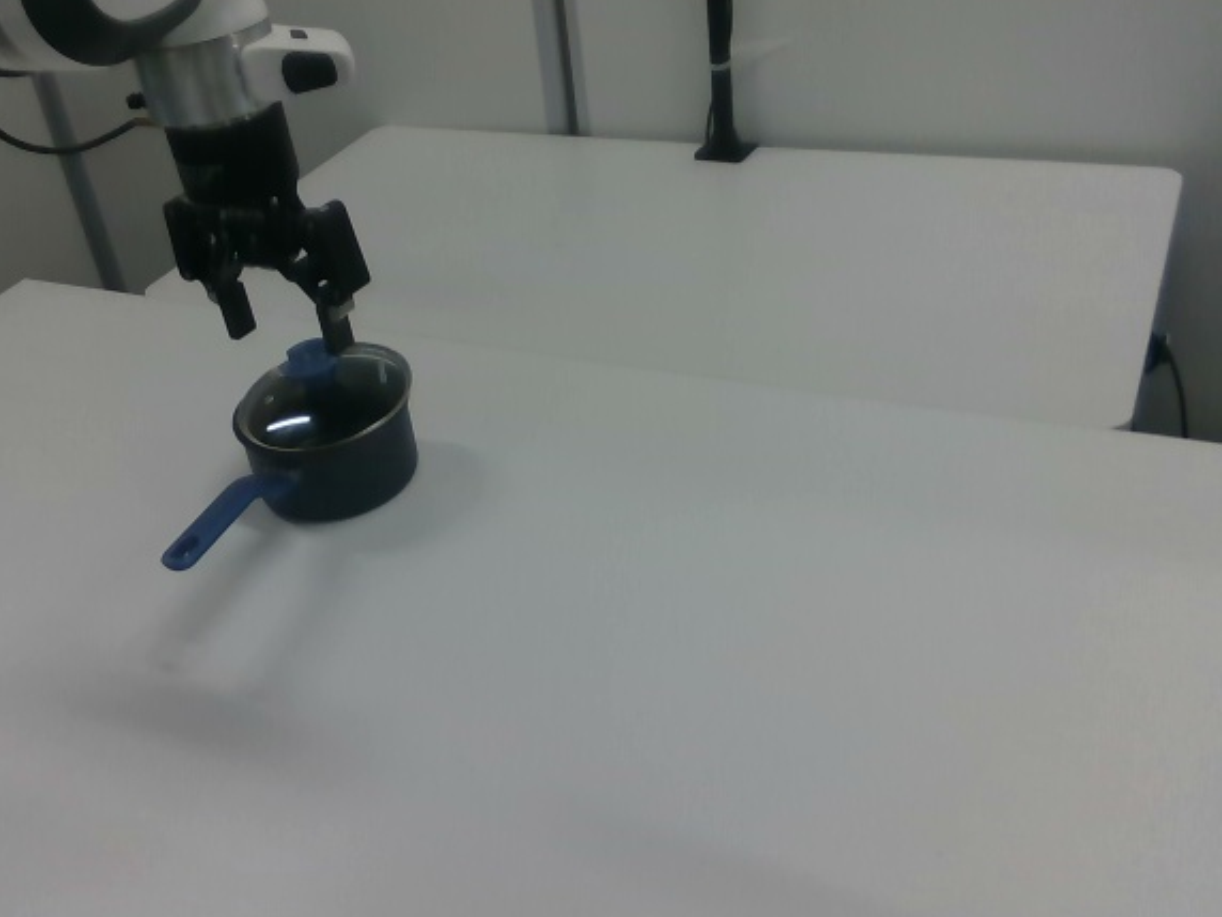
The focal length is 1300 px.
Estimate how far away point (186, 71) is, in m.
0.77
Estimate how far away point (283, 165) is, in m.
0.82
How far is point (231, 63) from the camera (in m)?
0.77
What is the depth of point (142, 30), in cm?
70.2
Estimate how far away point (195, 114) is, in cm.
77.9
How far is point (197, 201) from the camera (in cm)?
82.2
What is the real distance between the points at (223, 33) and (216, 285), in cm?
18.9
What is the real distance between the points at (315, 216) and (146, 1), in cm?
16.8
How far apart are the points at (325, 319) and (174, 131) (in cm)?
15.2
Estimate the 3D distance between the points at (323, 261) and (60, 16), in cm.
22.0
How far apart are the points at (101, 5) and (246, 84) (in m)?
0.12
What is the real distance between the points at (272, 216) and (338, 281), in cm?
6.0
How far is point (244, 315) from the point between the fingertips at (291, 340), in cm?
4.6
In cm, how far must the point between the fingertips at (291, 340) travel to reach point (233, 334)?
4.6
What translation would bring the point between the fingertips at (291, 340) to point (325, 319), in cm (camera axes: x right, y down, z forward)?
3.2, -1.1, -4.7
